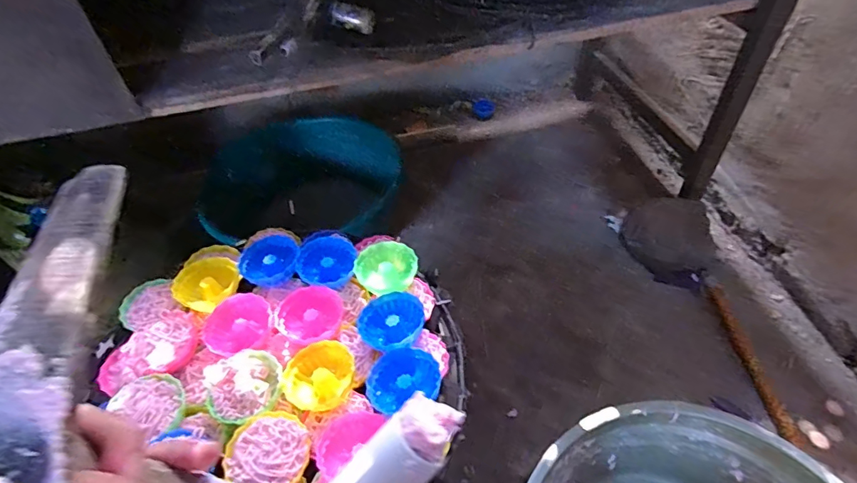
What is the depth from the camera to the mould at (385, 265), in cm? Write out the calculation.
Edge pixels: (353, 268), (418, 268)
Actual size parallel to the image plane ≈ 6.6 cm
Size in pixels = 418 − 353 = 65 px
Focal length ≈ 470 px
Depth = focal length × actual size / size in pixels = 470 × 6.6 / 65 = 47.7 cm
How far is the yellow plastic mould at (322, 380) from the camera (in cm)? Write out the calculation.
Edge pixels: (281, 376), (354, 376)
Actual size parallel to the image plane ≈ 6.4 cm
Size in pixels = 354 − 281 = 73 px
Depth = focal length × actual size / size in pixels = 470 × 6.4 / 73 = 41.2 cm
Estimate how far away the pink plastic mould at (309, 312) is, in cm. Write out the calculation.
Edge pixels: (276, 315), (343, 315)
Actual size parallel to the image plane ≈ 6.5 cm
Size in pixels = 343 − 276 = 67 px
Depth = focal length × actual size / size in pixels = 470 × 6.5 / 67 = 45.6 cm
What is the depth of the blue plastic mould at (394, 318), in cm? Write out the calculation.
Edge pixels: (356, 322), (424, 322)
Actual size parallel to the image plane ≈ 6.3 cm
Size in pixels = 424 − 356 = 68 px
Depth = focal length × actual size / size in pixels = 470 × 6.3 / 68 = 43.5 cm
